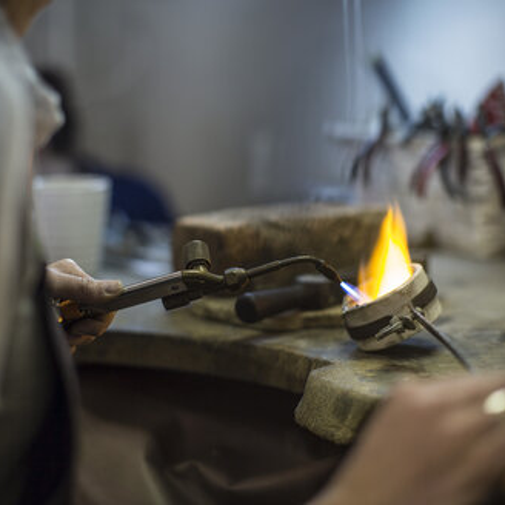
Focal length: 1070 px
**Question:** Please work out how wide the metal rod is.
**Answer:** 0.7 cm.

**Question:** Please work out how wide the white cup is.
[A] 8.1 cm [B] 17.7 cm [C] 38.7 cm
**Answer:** [A]

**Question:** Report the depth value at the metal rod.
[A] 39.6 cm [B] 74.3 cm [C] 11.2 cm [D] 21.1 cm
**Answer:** [B]

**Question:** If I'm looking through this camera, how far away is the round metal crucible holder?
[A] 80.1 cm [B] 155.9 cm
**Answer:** [A]

